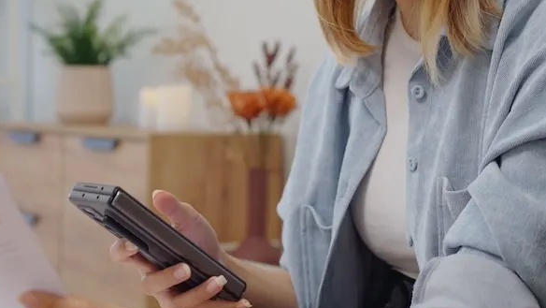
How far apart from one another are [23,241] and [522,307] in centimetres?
47

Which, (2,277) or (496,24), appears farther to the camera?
(496,24)

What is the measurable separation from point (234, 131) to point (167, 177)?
0.25 meters

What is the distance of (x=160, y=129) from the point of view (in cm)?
346

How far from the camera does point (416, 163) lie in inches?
53.8

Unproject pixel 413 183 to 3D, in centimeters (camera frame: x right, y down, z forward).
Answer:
(16, 3, 136)

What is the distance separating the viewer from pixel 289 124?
3.47 meters

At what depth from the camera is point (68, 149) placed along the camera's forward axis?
12.1ft

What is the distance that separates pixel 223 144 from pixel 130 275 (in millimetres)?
459

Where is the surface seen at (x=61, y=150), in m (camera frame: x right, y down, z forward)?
(-0.68, -0.01, 3.74)

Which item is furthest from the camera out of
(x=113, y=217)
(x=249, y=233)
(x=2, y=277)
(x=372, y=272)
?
(x=249, y=233)

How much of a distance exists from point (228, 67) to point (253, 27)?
191 mm

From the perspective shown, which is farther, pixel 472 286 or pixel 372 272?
pixel 372 272

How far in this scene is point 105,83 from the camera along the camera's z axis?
3.90 m

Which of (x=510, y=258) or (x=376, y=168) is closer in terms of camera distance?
(x=510, y=258)

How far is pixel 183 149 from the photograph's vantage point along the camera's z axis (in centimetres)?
332

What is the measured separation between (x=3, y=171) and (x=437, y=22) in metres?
3.02

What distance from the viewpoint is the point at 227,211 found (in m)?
3.43

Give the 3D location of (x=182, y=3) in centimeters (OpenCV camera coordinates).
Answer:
(-30, -49, 381)

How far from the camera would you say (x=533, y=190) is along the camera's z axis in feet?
3.65

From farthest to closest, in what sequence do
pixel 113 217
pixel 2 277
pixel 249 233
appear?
pixel 249 233
pixel 113 217
pixel 2 277

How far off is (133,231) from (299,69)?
7.86 feet

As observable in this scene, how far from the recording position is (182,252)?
1153mm
